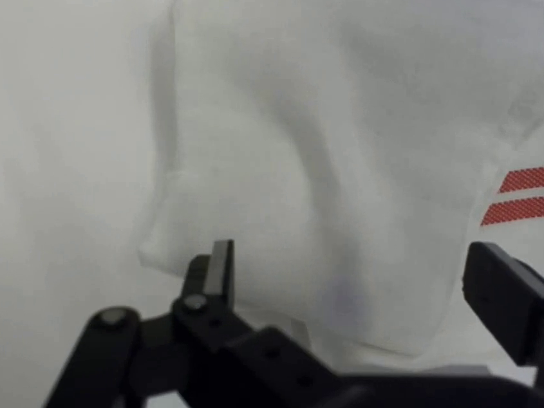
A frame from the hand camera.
Q: Roughly how far is point (x=37, y=278) from point (x=272, y=186) in the actual scene (millimeters)?
A: 140
Q: What's the camera's distance to point (x=272, y=186) (millimeters)?
A: 226
Q: How far does point (x=18, y=393) lie from the point of view of this shot (millimeters)?
A: 273
Q: Which of point (x=433, y=12) and point (x=29, y=120) is at the front, depth-wise?
A: point (x=433, y=12)
Q: How far does point (x=428, y=259) lie from the point of view of this shot (millimeters)?
A: 237
Q: Depth estimate for point (x=37, y=278), please. (Unit: millimeters)
A: 256
